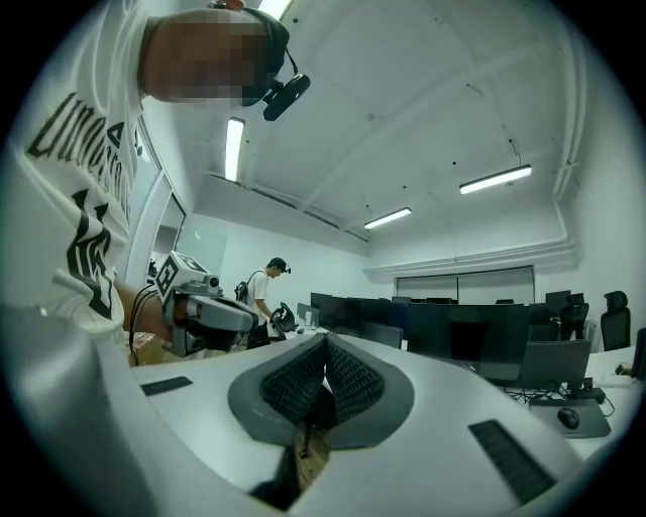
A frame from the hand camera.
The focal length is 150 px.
Question: Length of the straight line joining the surface at x=398, y=130 and the surface at x=416, y=165 (cm)? Round it. Digits only.
Answer: 82

Question: From the camera, how far is the surface at x=219, y=189 (cm)? Round it. Digits only.
Answer: 303

Question: Distance from camera: which is greater, the surface at x=416, y=165 or the surface at x=246, y=163?
Answer: surface at x=246, y=163

Question: is the surface at x=342, y=243 more distant from the lens than the surface at x=430, y=215
Answer: Yes.

Question: Please tell me the depth of the surface at x=398, y=130 as seen from the camera. In cm, please. Round it. Digits only.
Answer: 174

